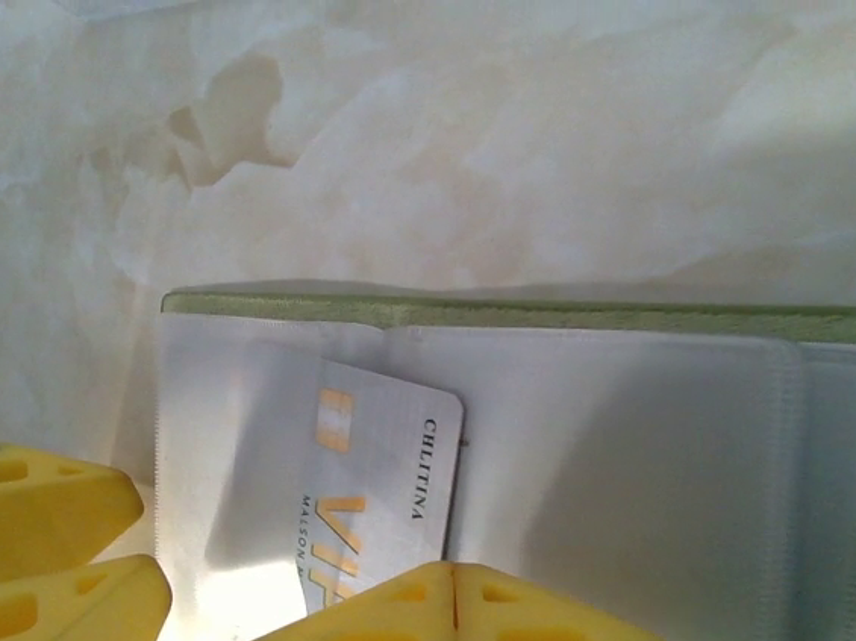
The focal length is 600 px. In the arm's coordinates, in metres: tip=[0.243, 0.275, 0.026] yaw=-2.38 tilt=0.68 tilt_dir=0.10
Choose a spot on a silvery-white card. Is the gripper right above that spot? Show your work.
Silvery-white card: at (388, 455)
Going straight down, the gripper lands at: (484, 573)
Gap right in the image ≈ -0.020 m
Gap up in the image ≈ 0.019 m
Image right, in the arm's axes = (cos(yaw), sin(yaw)) = (cos(-2.38), sin(-2.38)) = (-0.724, -0.690)
Image up, in the arm's axes = (-sin(yaw), cos(yaw)) = (0.690, -0.724)
Move = gap right × image right + gap up × image up = -0.020 × (-0.724, -0.690) + 0.019 × (0.690, -0.724) = (0.028, 0.000) m
Goal = tip + move = (0.243, 0.275) + (0.028, 0.000) = (0.271, 0.275) m
Distance to move = √(0.028² + 0.000²) = 0.028 m
Lined up (within 0.02 m)? 0.028 ≥ 0.02, so no
